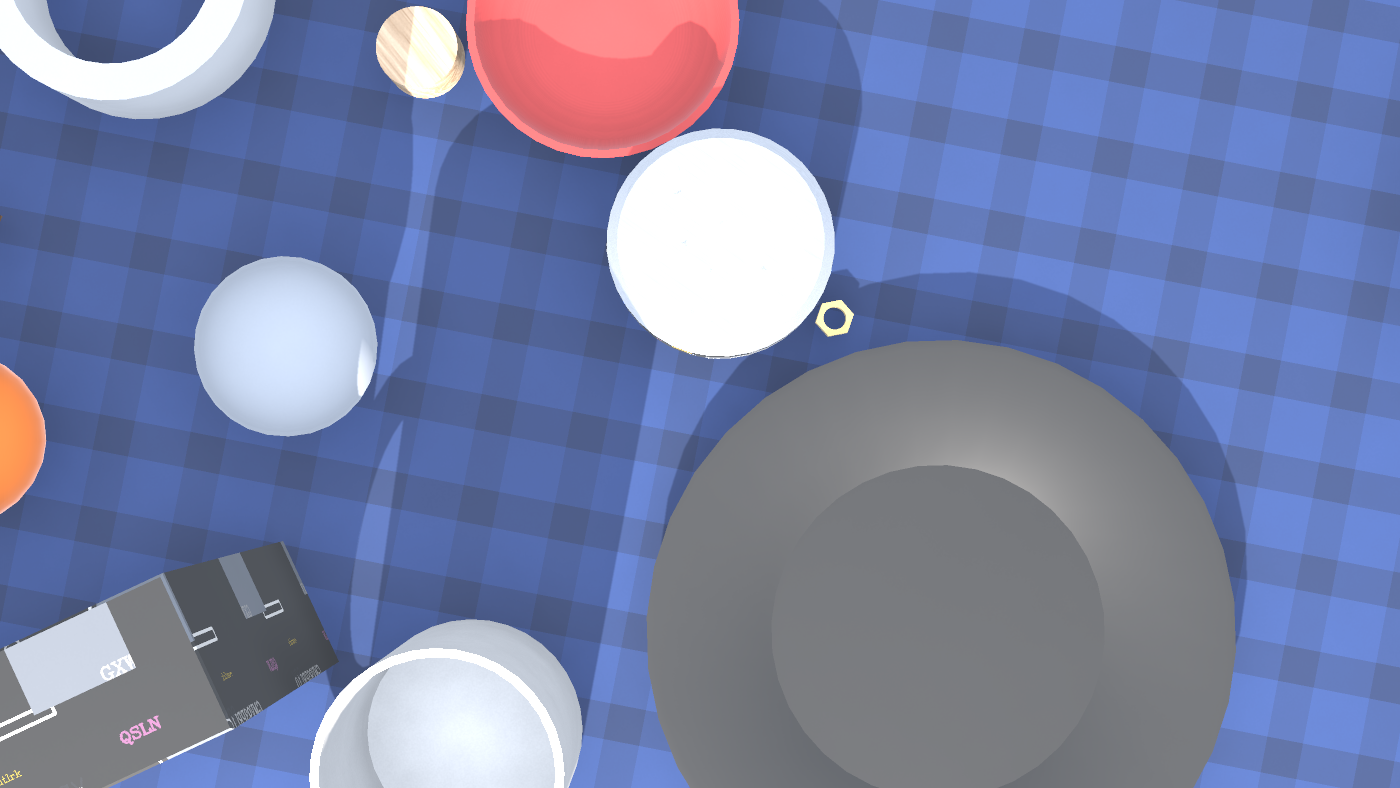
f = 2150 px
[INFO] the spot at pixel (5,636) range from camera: 83 cm
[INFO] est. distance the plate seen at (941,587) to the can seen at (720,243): 16 cm
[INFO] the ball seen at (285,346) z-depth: 76 cm
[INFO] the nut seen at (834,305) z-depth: 82 cm
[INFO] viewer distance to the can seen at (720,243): 80 cm
